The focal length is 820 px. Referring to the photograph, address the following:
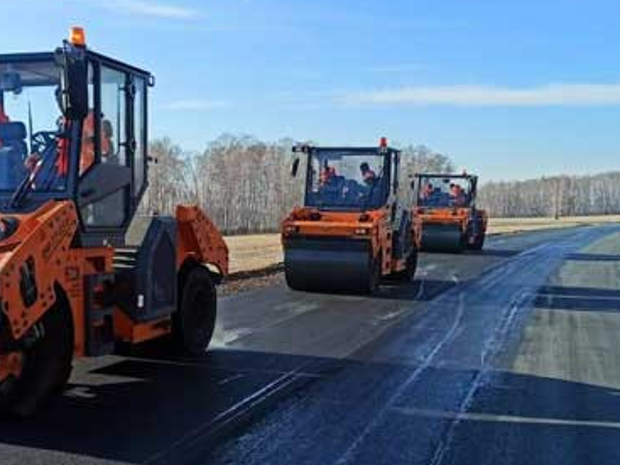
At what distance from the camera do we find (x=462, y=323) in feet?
36.8

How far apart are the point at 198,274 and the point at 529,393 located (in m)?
3.48

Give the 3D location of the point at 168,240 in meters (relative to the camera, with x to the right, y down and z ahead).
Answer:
(-1.36, 0.08, 7.75)

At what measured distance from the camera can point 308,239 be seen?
14042mm

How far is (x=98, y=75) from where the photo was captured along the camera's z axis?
6791 millimetres

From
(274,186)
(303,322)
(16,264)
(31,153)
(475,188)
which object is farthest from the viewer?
(274,186)

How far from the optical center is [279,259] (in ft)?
77.0

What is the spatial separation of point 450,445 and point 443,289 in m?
10.2

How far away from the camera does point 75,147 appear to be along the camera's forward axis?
641 centimetres

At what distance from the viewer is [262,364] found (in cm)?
807

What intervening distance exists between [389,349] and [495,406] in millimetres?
2511

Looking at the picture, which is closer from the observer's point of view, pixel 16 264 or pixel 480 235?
pixel 16 264

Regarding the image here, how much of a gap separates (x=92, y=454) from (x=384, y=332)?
5740 millimetres

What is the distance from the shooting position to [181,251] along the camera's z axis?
838 cm

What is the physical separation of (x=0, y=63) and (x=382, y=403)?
166 inches

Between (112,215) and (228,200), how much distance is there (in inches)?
2638

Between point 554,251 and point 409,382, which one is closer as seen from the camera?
point 409,382

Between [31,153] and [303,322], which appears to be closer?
[31,153]

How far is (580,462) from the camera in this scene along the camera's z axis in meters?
5.28

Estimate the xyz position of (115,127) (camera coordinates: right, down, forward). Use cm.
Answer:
(-172, -93, 717)

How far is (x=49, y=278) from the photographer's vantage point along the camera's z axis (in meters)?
5.64

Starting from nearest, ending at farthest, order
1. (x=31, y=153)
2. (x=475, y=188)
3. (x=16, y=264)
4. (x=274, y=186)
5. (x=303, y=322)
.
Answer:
(x=16, y=264)
(x=31, y=153)
(x=303, y=322)
(x=475, y=188)
(x=274, y=186)

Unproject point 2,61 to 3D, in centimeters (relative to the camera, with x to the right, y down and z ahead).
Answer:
(-256, -142, 668)
